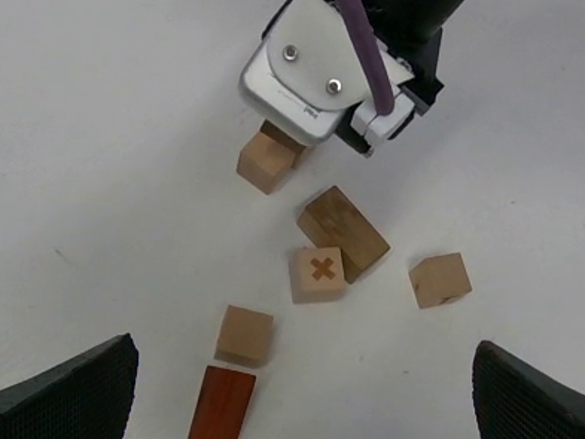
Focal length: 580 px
Horizontally speaking, is the dark brown block at (225, 387) between the plain tan cube at (439, 279) and the right edge of the image?
=> No
On which side should I place a label so it sits over the plain tan cube at (439, 279), left or right?
=> Right
After turning this image a quarter turn counterclockwise, is the cross-marked cube at (317, 276) below or above the dark brown block at (225, 387)?
=> Above
With pixel rows counted downward from the top edge, which has the larger row number, the dark brown block at (225, 387) or the cross-marked cube at (317, 276)?
=> The dark brown block
With y pointing up, when moving the mouse from the cross-marked cube at (317, 276) to the dark brown block at (225, 387), is the vertical offset negative or positive?
=> Negative
